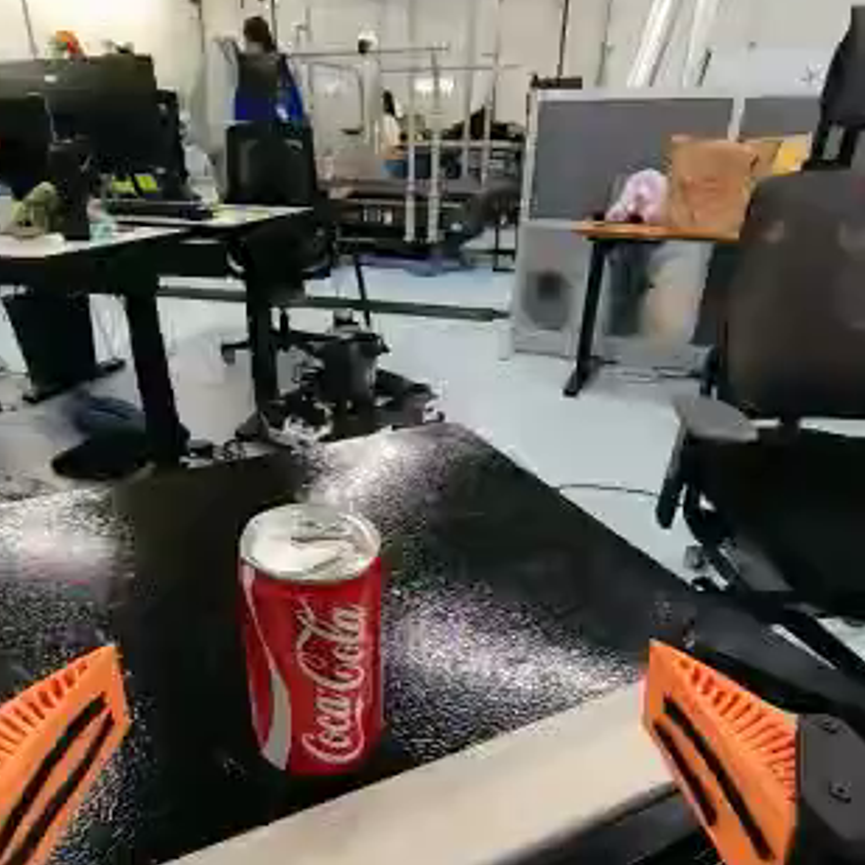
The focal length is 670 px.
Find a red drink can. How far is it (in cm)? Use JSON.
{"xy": [314, 642], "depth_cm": 25.5}
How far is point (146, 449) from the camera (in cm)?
249.5
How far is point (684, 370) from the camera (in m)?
3.40
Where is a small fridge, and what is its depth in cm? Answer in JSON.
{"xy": [23, 617], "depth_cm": 37.4}
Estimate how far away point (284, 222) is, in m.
2.24
